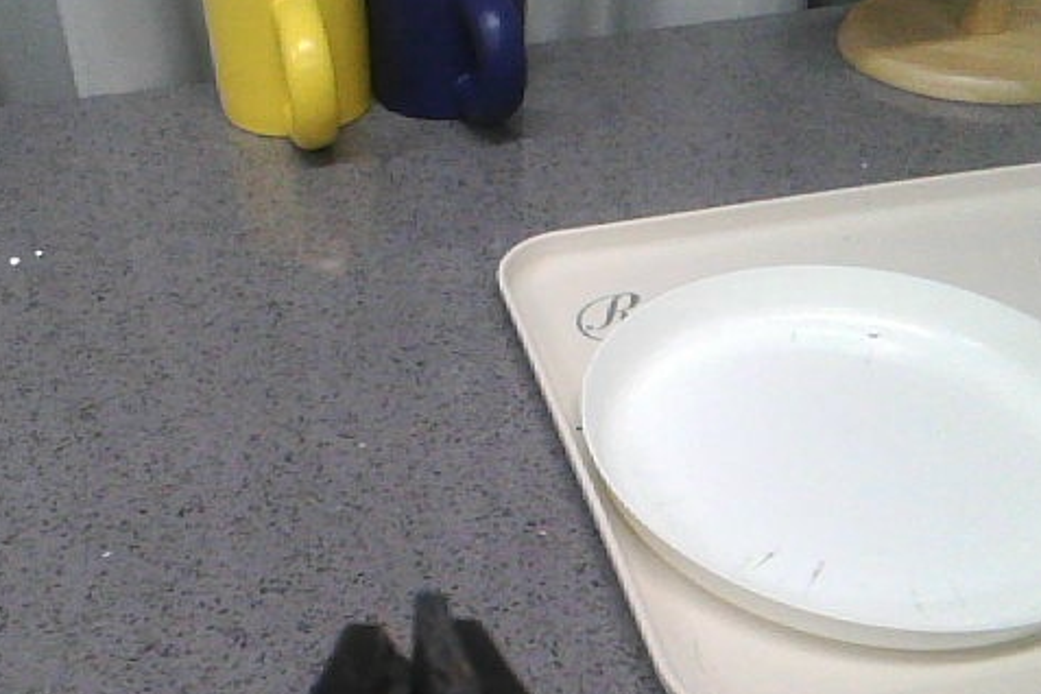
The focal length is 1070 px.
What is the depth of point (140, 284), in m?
0.489
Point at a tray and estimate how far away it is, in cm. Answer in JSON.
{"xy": [778, 690], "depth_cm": 30.9}
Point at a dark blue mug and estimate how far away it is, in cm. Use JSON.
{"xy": [446, 42], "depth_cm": 56.2}
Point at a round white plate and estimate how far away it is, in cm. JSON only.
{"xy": [858, 450], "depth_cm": 37.7}
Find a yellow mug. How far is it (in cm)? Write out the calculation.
Position in the image: (286, 36)
Opposite edges: (214, 62), (367, 62)
Size in pixels = 367 - 214 = 153 px
Actual size ≈ 8.2 cm
Distance = focal length · actual size / size in pixels = 1070 · 8.2 / 153 = 57.3 cm
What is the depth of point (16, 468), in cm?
40.0
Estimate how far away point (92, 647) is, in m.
0.336
